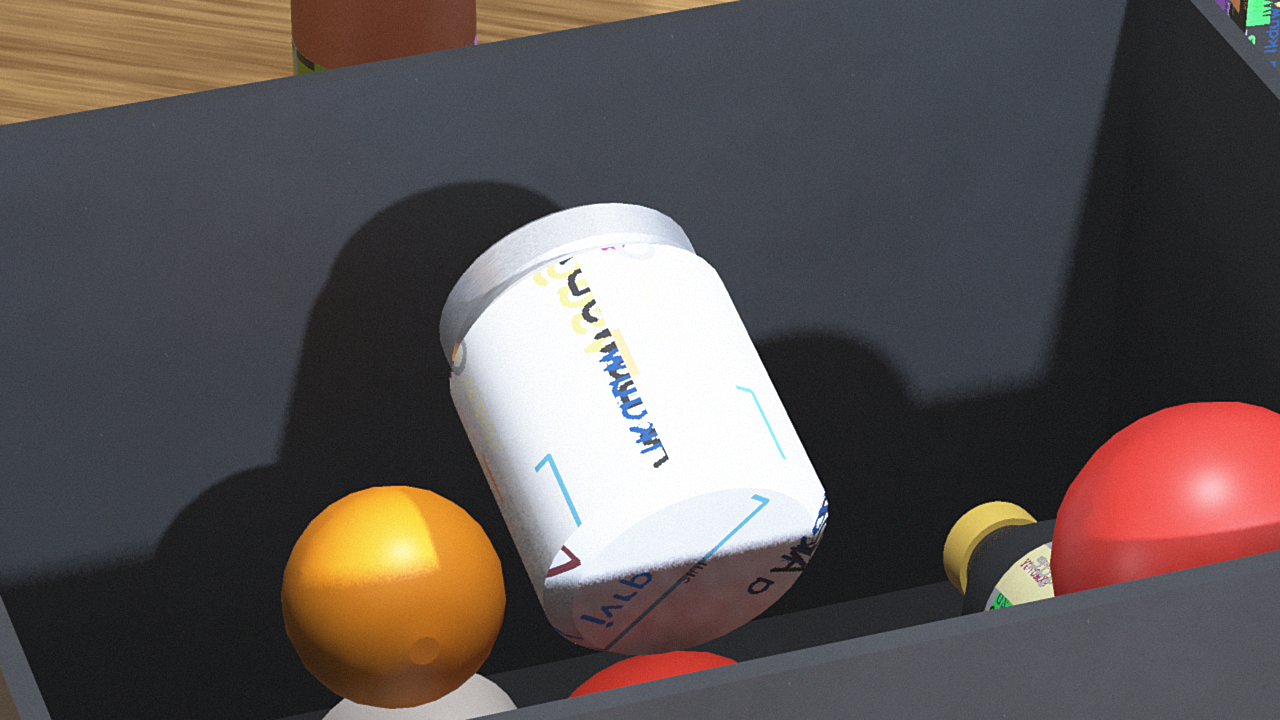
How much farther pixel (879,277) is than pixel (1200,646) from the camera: 0.28 m.
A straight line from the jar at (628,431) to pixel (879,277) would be 0.21 m long.
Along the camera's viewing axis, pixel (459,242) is 1.43 m out.
